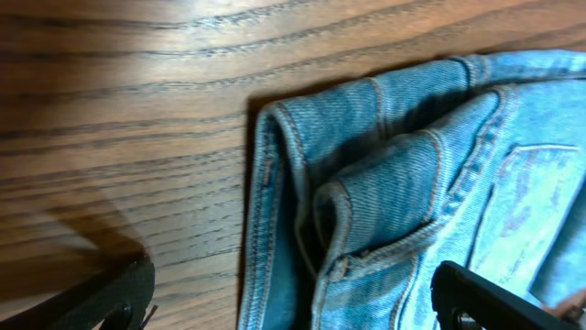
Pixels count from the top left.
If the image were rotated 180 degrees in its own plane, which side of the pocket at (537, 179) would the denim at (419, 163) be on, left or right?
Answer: Right.
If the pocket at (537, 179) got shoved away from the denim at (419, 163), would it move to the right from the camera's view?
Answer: Yes.
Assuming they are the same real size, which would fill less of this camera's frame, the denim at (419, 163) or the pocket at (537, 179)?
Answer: The pocket.
